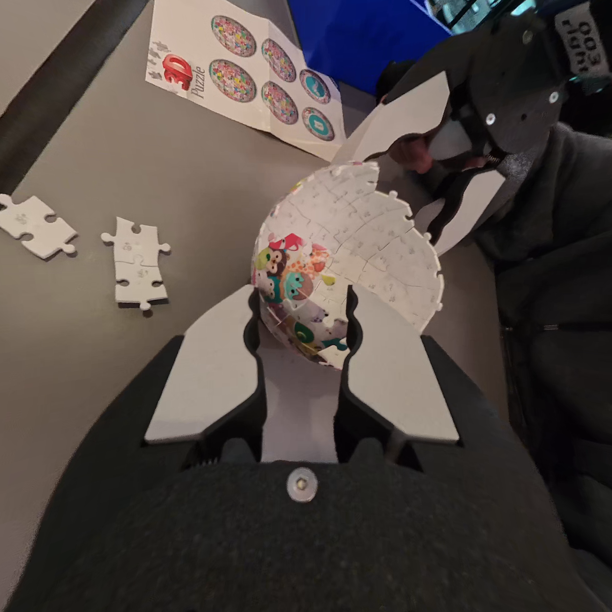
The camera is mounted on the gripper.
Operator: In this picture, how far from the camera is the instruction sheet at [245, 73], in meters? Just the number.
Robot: 0.260
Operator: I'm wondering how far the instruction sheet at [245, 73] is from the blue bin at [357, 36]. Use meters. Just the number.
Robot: 0.140
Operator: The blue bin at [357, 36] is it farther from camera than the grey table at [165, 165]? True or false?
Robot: True
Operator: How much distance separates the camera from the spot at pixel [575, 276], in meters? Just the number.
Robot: 0.362
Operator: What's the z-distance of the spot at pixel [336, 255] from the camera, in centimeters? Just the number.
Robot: 20.1
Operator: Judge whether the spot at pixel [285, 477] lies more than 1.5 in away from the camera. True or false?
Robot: True
